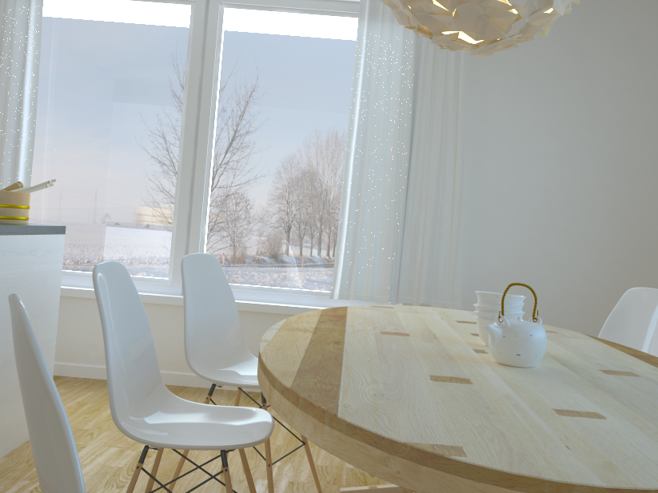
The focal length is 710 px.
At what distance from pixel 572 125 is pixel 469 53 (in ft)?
8.11

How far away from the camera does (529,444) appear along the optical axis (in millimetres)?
1116

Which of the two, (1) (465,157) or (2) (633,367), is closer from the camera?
(2) (633,367)

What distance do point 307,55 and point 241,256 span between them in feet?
4.37

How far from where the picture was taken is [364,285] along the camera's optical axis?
4.24m

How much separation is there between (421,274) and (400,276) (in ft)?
0.43

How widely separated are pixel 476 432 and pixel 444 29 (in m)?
1.24

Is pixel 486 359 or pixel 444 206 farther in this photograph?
pixel 444 206

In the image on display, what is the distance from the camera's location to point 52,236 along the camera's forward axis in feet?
10.6

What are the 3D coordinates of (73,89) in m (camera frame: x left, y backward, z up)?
(1.61, -4.49, 0.99)

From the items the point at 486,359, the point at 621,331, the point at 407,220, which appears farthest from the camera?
the point at 407,220

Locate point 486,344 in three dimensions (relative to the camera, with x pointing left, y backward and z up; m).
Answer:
(-0.47, -2.12, -0.29)

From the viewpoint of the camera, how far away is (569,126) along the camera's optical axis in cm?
429

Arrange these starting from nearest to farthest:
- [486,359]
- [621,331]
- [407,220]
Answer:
[486,359]
[621,331]
[407,220]

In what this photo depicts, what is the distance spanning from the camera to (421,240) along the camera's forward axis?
13.9 feet

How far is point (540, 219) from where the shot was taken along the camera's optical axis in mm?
4306

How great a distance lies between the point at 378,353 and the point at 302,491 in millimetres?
1216

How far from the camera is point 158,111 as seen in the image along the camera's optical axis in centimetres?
447

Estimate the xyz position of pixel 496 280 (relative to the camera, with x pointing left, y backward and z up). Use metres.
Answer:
(-1.03, -4.32, -0.21)

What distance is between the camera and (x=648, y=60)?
14.0 ft

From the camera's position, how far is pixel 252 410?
2.16 metres

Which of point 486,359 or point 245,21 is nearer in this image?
point 486,359

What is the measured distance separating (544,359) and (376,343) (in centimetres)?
47
